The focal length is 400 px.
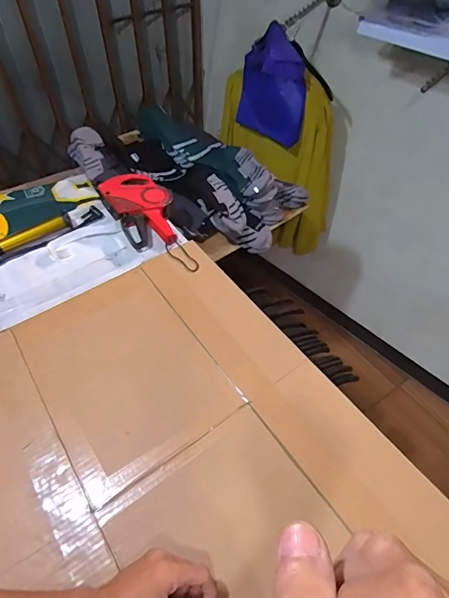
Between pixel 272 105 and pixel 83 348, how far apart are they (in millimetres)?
1123

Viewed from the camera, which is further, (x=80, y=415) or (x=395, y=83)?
(x=395, y=83)

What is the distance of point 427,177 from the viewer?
1470 mm

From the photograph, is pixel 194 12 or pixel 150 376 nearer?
pixel 150 376

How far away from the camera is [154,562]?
44.6 cm

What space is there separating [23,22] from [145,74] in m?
0.566

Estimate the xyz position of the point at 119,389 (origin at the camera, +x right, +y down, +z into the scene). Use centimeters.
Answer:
(-16.6, 14.2, 63.5)

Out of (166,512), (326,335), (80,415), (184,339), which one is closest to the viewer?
(166,512)

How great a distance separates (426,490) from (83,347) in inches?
21.85

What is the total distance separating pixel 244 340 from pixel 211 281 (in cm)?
13.9

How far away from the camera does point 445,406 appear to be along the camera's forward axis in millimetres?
1671

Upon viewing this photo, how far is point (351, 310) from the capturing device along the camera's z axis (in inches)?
75.69

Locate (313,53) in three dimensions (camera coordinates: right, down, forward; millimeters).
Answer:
(337, -934, 1539)

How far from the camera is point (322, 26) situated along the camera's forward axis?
145.6cm

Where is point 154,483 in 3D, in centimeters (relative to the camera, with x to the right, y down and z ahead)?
(-9.6, 25.3, 55.4)

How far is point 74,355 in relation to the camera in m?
0.674

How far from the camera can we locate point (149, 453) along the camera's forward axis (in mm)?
576

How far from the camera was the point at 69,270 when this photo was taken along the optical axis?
32.02 inches

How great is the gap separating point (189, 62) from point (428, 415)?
198.6cm

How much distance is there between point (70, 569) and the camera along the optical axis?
489 millimetres

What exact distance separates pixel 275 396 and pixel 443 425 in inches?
51.57

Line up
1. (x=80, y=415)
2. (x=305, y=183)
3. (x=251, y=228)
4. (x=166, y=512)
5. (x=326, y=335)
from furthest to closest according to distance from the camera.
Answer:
(x=326, y=335) → (x=305, y=183) → (x=251, y=228) → (x=80, y=415) → (x=166, y=512)

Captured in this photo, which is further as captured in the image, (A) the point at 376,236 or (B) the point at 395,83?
(A) the point at 376,236
